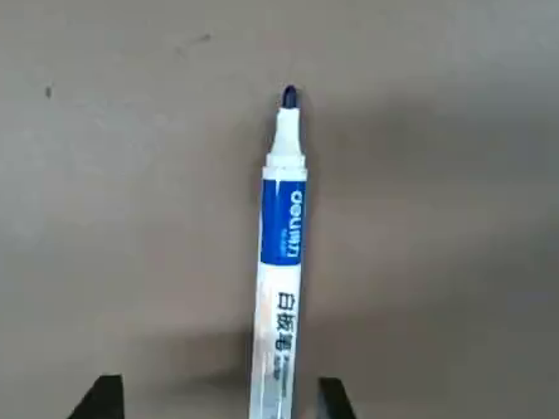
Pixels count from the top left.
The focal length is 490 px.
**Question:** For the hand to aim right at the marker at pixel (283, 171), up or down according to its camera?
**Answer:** Up

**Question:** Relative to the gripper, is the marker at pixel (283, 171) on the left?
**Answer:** Nope

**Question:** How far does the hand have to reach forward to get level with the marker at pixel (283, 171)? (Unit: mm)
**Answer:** 9 millimetres

